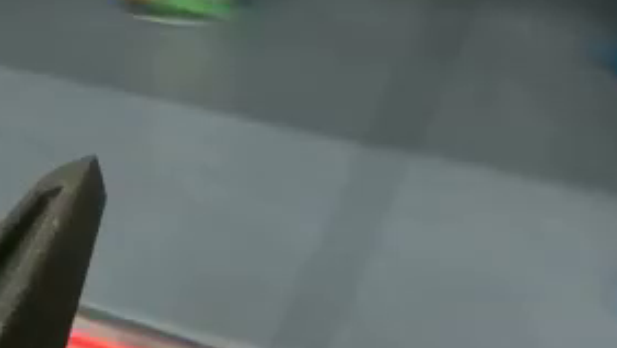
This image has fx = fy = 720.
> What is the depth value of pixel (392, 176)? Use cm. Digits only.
30.1
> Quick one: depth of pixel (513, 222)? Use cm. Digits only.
27.9
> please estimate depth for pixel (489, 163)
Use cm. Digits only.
30.5
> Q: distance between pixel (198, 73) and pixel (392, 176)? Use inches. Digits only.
4.8
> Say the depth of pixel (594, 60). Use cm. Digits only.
36.0
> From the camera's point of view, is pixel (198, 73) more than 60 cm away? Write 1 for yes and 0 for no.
0
